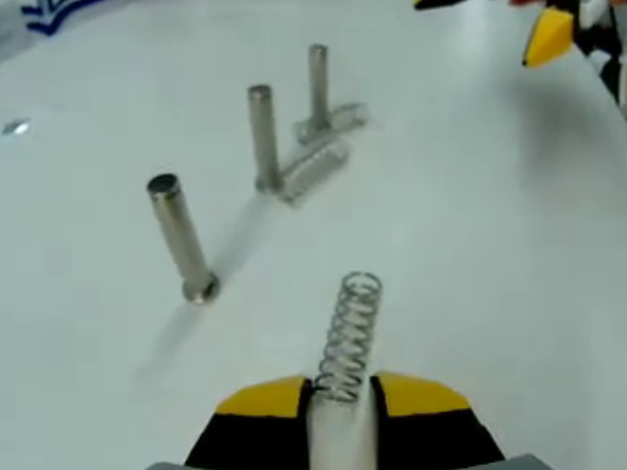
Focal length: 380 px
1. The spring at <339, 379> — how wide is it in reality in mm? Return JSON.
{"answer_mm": 17}
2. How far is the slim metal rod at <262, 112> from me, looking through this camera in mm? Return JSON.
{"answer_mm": 175}
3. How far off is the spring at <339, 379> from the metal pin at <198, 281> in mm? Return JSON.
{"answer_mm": 66}
